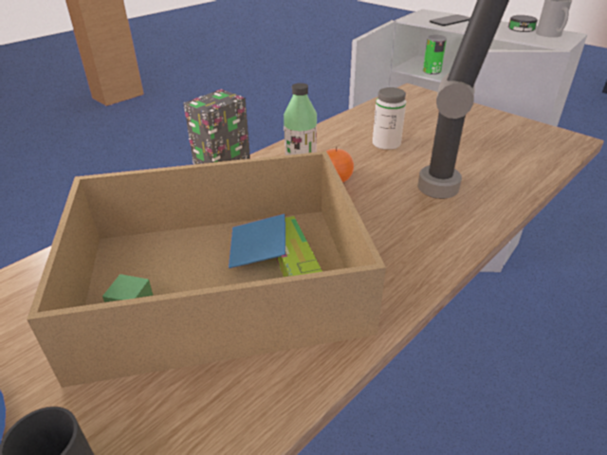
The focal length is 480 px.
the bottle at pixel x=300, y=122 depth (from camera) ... 89 cm.
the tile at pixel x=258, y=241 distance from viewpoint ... 75 cm.
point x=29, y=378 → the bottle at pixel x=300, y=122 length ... 58 cm.
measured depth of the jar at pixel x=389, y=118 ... 101 cm.
